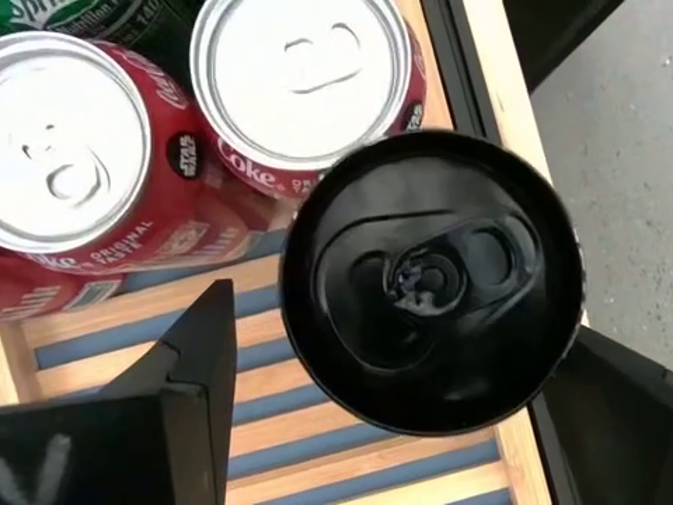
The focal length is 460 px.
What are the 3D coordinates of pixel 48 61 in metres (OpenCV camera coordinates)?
(-0.071, -0.047, 0.119)

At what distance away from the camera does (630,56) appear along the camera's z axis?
957mm

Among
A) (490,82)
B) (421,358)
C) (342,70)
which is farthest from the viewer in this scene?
(490,82)

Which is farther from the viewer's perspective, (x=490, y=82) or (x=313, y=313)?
(x=490, y=82)

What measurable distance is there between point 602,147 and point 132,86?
3.545 ft

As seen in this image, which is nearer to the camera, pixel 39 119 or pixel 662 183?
pixel 39 119

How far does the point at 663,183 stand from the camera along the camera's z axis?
3.107 ft

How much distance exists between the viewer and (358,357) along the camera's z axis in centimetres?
8.7

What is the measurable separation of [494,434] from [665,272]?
97.6cm

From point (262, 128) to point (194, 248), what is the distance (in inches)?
2.31

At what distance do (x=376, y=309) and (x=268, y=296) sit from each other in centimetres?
15.3

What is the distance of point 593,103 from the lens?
965mm

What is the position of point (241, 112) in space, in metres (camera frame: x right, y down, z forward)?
(-0.023, -0.034, 0.115)

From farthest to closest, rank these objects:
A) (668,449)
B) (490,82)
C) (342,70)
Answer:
(490,82) → (342,70) → (668,449)

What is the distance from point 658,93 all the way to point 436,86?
3.381 feet

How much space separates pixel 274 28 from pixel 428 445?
19.6 centimetres

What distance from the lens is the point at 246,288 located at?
0.767ft

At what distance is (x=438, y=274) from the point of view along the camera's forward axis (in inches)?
3.26

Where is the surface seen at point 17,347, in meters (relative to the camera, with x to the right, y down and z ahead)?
(-0.155, 0.046, 0.235)

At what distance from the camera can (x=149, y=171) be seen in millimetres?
116

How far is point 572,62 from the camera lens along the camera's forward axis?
38.15 inches

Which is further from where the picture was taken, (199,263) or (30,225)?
(199,263)

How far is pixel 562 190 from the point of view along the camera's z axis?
0.969m
